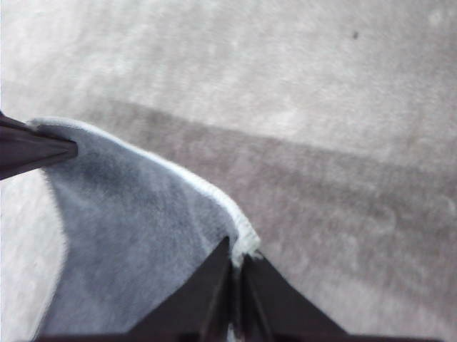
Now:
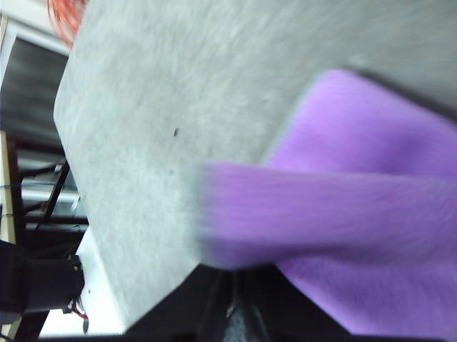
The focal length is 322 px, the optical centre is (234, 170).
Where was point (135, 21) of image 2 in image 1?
out of view
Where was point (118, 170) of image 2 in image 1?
out of view
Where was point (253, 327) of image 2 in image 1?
on the gripper
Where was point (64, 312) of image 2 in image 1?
out of view
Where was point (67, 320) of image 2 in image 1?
out of view
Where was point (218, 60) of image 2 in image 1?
[9, 232]
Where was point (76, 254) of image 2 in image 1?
out of view
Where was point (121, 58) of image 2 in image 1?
out of view
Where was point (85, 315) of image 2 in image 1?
out of view
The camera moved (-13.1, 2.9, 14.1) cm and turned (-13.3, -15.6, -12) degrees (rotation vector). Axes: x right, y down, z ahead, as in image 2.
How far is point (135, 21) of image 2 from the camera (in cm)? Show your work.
Same point in image 1: out of view, so can't triangulate
Estimated depth ≈ 42.8 cm
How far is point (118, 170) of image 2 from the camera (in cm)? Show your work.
Same point in image 1: out of view, so can't triangulate
Estimated depth ≈ 38.9 cm
